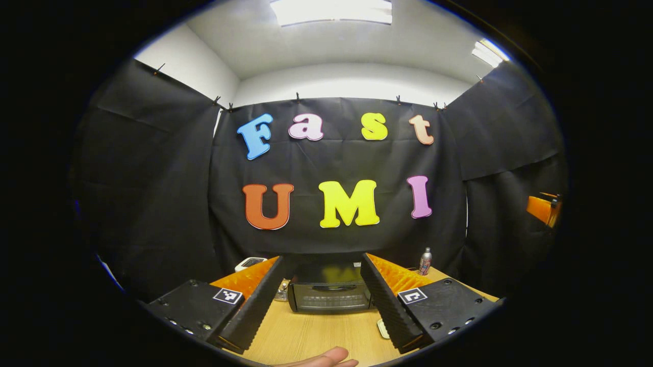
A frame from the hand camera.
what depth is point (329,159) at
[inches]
36.3

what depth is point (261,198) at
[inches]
34.2

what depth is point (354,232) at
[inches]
32.6

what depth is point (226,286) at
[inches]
2.9

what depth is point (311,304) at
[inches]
16.3

